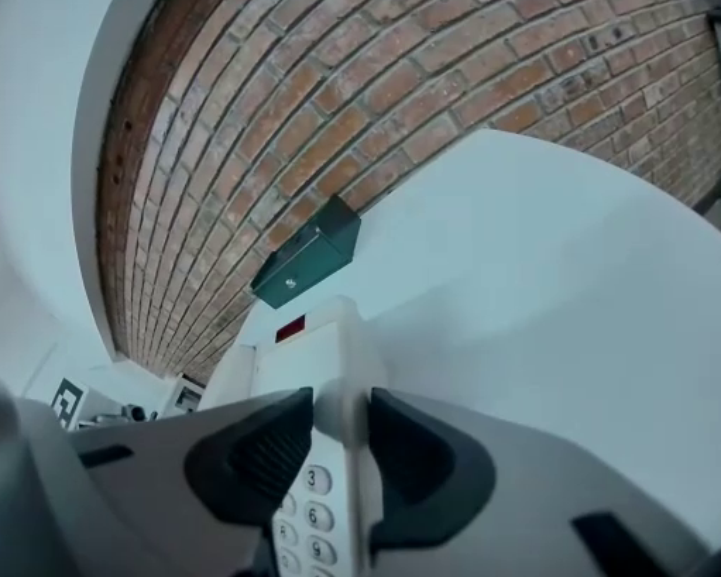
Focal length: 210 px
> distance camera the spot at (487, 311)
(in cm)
The spot at (487, 311) sits 14.9 centimetres from the camera.
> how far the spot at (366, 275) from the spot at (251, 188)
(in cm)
The segment joining the spot at (366, 275) and the spot at (251, 188) has a length of 35.9 centimetres.
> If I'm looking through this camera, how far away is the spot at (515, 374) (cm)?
Relative to the camera, the spot at (515, 374) sits at a depth of 11.1 centimetres.
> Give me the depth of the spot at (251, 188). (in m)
The spot at (251, 188) lies at roughly 0.425 metres from the camera.
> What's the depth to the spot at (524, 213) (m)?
The distance from the camera to the spot at (524, 213) is 0.166 metres.
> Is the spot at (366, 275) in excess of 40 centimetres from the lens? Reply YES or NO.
NO.
